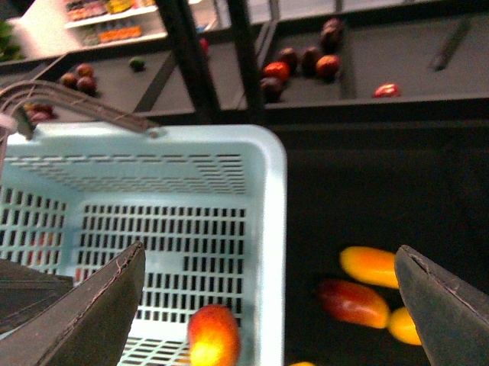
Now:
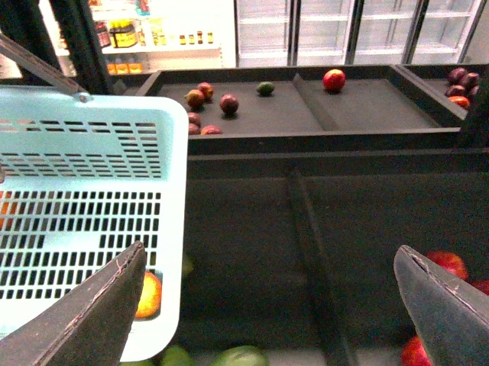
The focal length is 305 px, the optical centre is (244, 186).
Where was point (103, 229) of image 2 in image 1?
[185, 250]
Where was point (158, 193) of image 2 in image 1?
[242, 210]
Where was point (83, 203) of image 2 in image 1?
[164, 220]
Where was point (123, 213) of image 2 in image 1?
[205, 232]
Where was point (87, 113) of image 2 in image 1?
[160, 147]
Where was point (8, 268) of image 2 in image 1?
hidden
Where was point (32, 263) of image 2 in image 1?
hidden
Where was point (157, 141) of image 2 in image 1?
[241, 168]
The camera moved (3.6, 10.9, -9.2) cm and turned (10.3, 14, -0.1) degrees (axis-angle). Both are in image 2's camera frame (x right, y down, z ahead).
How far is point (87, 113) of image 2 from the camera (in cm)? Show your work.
Same point in image 1: (160, 147)
Lens distortion: small
Without the rotation = (160, 147) rotated by (-10.3, -14, 0.1) degrees = (73, 201)
Shift in y = 201 - 113 = 88 px
Pixels from centre = 201 - 186 = 15 px
Depth = (focal length × move down - pixels from centre × move ahead) / shift = (305 × 10.9 - 15 × (-9.2)) / 88 = (3324.5 - (-138)) / 88 = 3462.5 / 88 = 39.3 cm
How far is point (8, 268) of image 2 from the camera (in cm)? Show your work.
Same point in image 1: hidden, so can't triangulate
Depth ≈ 44.8 cm
